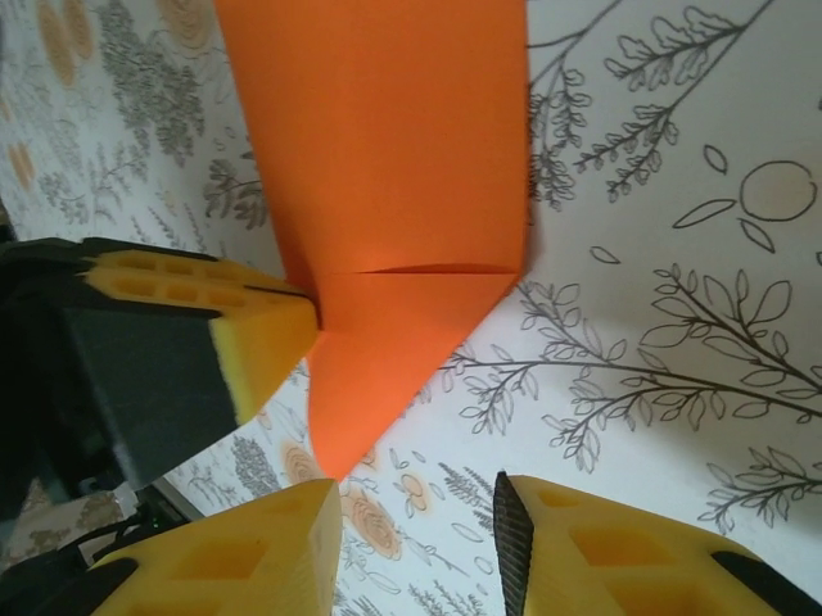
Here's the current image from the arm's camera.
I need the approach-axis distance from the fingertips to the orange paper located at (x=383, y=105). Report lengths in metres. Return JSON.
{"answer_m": 0.05}
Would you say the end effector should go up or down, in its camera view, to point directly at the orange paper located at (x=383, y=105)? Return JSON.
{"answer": "up"}
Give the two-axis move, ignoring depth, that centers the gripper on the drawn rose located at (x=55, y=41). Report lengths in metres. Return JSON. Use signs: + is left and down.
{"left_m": 0.18, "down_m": -0.09}
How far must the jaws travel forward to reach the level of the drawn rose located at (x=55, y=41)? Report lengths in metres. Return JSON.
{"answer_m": 0.21}
